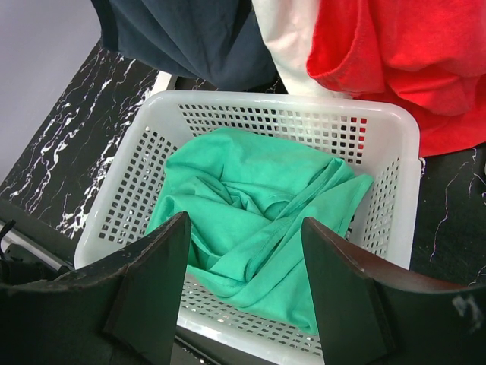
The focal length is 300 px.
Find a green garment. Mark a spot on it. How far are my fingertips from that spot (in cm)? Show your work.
Where the fingertips would meet: pixel (242, 224), depth ≈ 14.9 cm
Green garment: pixel (247, 186), depth ≈ 35.0 cm
Forward = object depth − fingertip depth = 35.0 − 14.9 = 20.1 cm
Right of the fingertips ≈ 0.3 cm
Down from the fingertips ≈ -1.8 cm
Distance = √(forward² + right² + down²) = √(20.1² + 0.3² + (-1.8)²) = 20.2 cm
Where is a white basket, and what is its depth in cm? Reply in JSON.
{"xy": [373, 134], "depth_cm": 32.9}
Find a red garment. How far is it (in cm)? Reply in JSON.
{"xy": [412, 55], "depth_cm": 25.1}
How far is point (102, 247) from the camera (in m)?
0.366
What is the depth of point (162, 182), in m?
0.441
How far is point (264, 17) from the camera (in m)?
0.257
